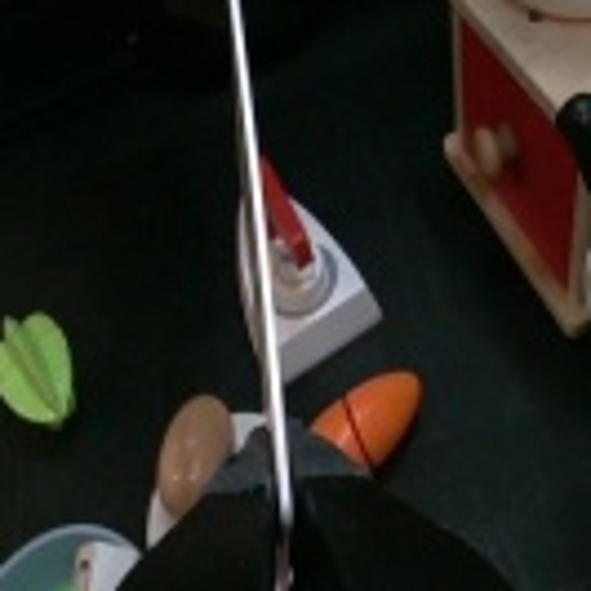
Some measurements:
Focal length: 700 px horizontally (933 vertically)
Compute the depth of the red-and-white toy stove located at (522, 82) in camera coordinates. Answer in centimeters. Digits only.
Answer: 37.3
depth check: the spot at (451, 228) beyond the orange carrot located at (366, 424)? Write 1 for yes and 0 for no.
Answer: 1
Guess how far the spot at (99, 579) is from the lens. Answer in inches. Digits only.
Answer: 12.5
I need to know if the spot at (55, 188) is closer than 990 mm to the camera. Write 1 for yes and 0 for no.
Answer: 1
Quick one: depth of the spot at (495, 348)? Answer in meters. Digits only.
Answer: 0.418
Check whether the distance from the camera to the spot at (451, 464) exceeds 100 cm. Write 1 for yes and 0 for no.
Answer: 0
